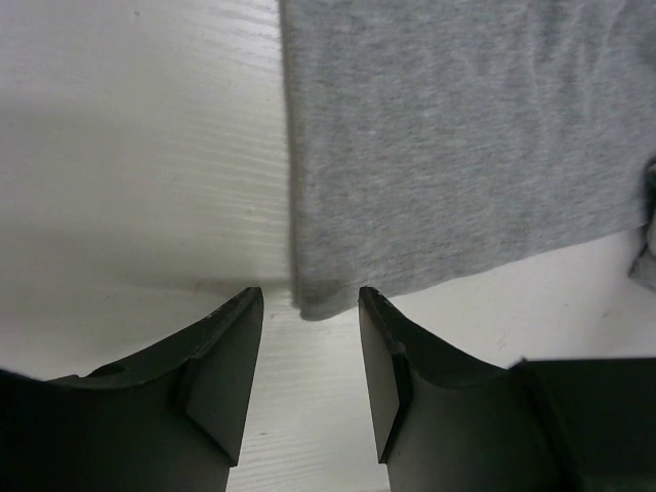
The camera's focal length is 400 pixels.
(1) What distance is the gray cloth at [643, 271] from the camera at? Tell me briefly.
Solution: Somewhere near 0.245 m.
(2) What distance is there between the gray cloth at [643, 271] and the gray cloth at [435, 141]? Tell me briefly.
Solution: Roughly 0.184 m.
